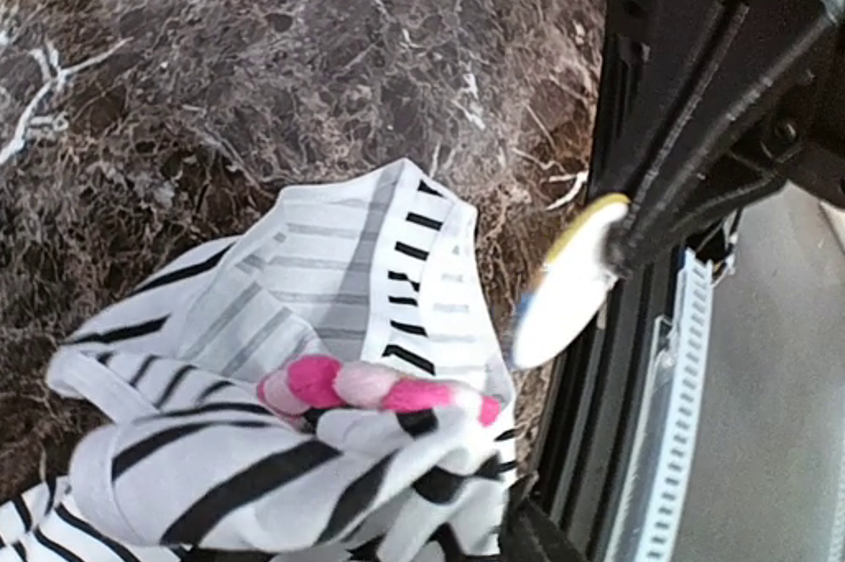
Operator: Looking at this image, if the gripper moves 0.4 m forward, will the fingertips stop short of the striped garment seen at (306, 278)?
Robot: No.
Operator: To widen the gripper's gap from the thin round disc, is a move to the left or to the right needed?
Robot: Left.
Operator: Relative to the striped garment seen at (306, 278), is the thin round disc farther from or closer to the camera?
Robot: Closer.
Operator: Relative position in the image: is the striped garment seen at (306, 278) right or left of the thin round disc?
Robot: Left.
